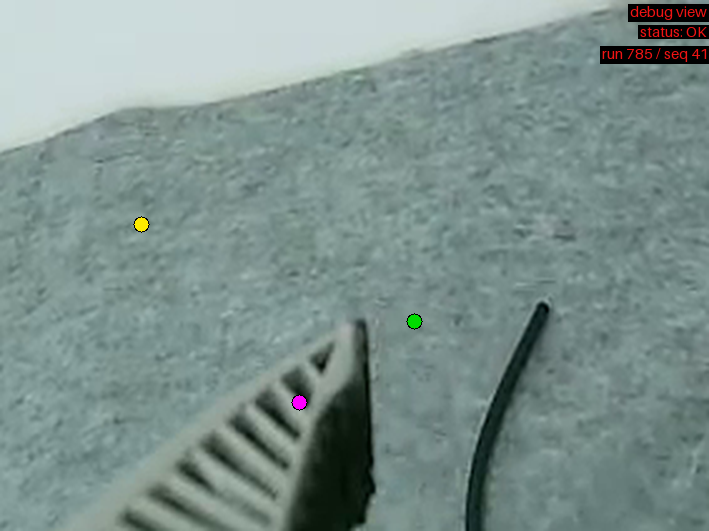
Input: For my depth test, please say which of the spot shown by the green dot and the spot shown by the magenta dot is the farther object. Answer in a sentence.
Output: The more distant is the spot shown by the green dot.
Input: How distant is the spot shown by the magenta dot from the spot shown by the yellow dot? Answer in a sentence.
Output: They're about 274 mm apart.
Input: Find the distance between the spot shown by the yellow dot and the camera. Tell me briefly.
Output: Somewhere near 377 mm.
